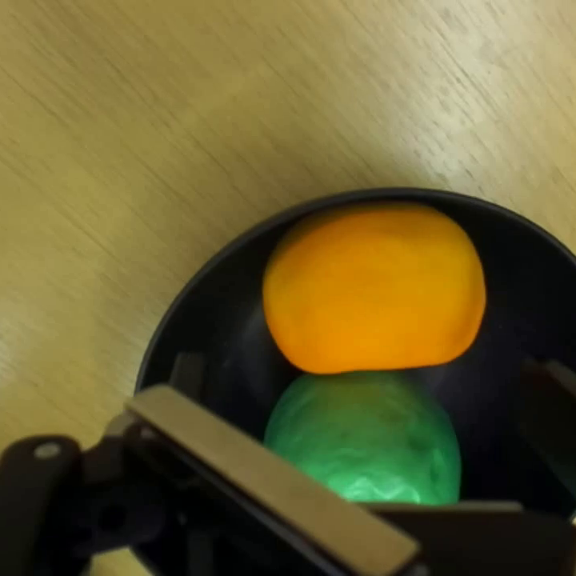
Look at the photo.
Query: How wide is the orange, so I know how far to open the claw, in cm? Write numbers in words.
Result: Eight centimetres
Query: If I'm looking through this camera, how far away is the bowl, in cm? Write numbers in words.
Result: Twenty-two centimetres
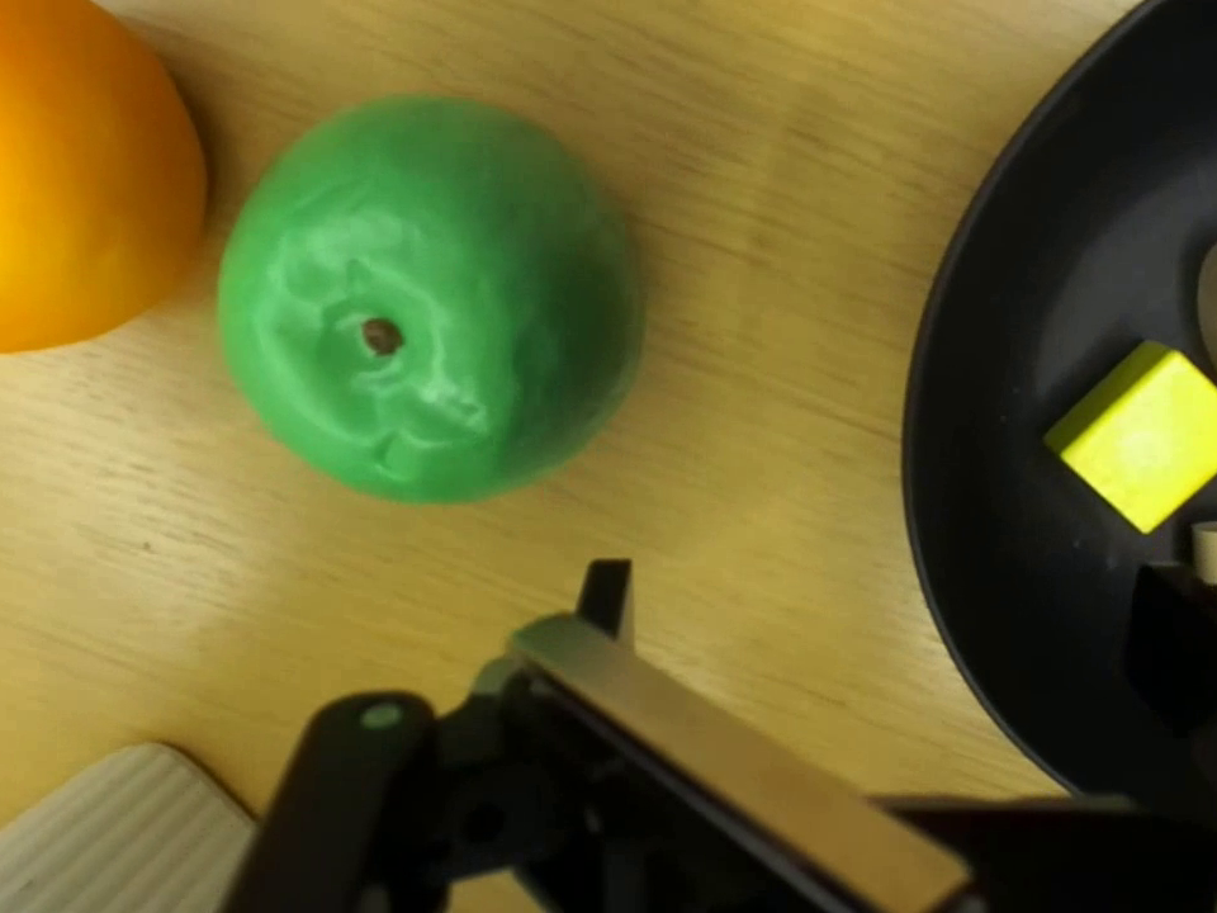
Query: How wide is the toy green apple, so I know how far to open the claw, in cm? Write numbers in words.
Result: Seven centimetres
Query: If I'm looking through this camera, how far away is the toy green apple, in cm? Write numbers in words.
Result: Fifteen centimetres
